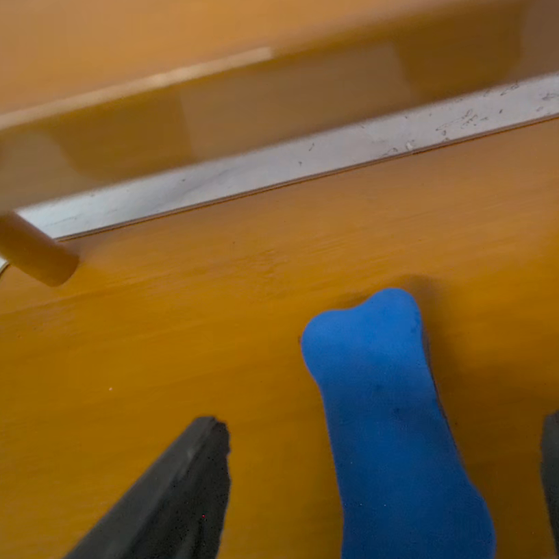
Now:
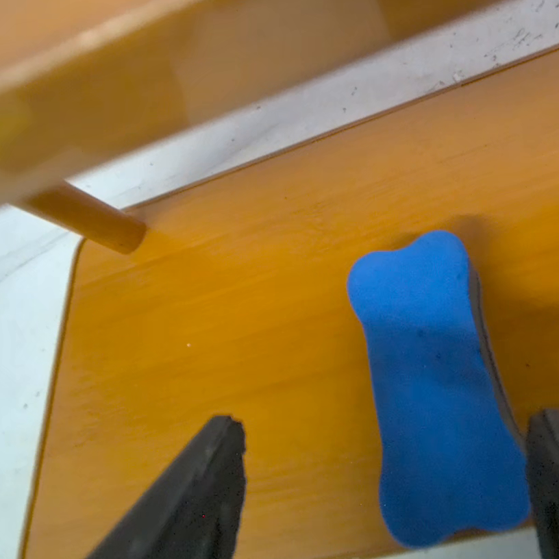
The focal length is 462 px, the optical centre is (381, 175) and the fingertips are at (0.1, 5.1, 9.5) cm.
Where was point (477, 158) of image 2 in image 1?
[424, 222]
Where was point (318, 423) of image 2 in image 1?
[245, 477]
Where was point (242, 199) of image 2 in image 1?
[187, 240]
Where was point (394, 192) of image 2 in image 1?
[343, 247]
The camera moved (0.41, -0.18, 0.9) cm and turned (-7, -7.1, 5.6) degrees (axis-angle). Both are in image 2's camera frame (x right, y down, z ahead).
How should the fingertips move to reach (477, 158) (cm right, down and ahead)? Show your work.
In image 1: (424, 222)
Lens distortion: small
Corrected for the turn = (424, 222) rotated by (7, 7.1, -5.6) degrees = (484, 158)
Disparity in x = 484 - 477 = 7 px, too small to triangulate
Depth ≈ 17.0 cm
Right of the camera = (x - centre x) · depth / focal length = (477 - 381) · 17.0 / 462 = 3.5 cm
Down from the camera = (y - centre y) · depth / focal length = (158 - 175) · 17.0 / 462 = -0.6 cm
From the fingertips = (right, down, depth) - fingertips = (3.5, -0.6, 17.0) - (0.1, 5.1, 9.5) = (3.4, -5.7, 7.5) cm
Between the fingers? no
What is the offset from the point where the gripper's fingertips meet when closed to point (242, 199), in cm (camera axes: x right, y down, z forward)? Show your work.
In image 1: (187, 240)
Lens distortion: small
Corrected for the turn = (187, 240) rotated by (7, 7.1, -5.6) degrees = (257, 197)
Disparity in x = 257 - 242 = 15 px
Pixels from centre = 257 - 381 = -124 px
Depth = (focal length · move right - pixels from centre · move ahead) / disparity = (462 · 0.41 - (-124) · 0.9) / 15 = (189.42 - (-111.6)) / 15 = 301.02 / 15 = 20.1 cm
Right of the camera = (x - centre x) · depth / focal length = (242 - 381) · 20.1 / 462 = -6.0 cm
Down from the camera = (y - centre y) · depth / focal length = (199 - 175) · 20.1 / 462 = 1.0 cm
From the fingertips = (right, down, depth) - fingertips = (-6.0, 1.0, 20.1) - (0.1, 5.1, 9.5) = (-6.1, -4.1, 10.6) cm
Between the fingers? no
